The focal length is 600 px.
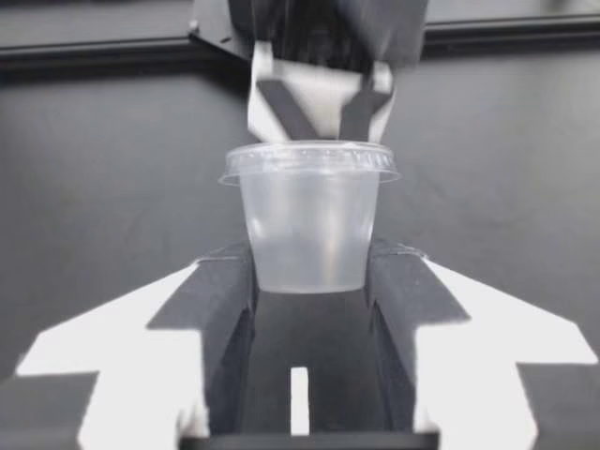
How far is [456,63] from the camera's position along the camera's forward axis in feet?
1.768

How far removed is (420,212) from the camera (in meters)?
0.409

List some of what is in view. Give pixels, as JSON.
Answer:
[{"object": "cup", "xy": [309, 225]}]

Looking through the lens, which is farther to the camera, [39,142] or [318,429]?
[39,142]

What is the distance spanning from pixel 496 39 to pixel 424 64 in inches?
3.11

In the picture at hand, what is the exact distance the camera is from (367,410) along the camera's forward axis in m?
0.310

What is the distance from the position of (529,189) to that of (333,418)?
8.56 inches

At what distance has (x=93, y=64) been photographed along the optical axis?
1.878ft

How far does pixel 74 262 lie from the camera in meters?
0.393

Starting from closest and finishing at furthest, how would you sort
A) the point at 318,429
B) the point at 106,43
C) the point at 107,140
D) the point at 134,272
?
the point at 318,429 → the point at 134,272 → the point at 107,140 → the point at 106,43

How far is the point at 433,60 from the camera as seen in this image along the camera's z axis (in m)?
0.545

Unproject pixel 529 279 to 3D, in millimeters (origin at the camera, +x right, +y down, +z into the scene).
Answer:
(128, 35, 363)

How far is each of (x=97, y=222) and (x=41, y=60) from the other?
9.49 inches

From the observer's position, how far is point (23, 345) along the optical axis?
35.0 cm

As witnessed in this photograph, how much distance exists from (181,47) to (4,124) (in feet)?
0.555

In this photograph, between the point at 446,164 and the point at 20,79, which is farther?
the point at 20,79

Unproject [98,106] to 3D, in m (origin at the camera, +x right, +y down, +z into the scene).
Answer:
(-0.192, -0.101, 0.522)

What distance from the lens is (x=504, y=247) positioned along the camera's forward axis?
0.382 metres
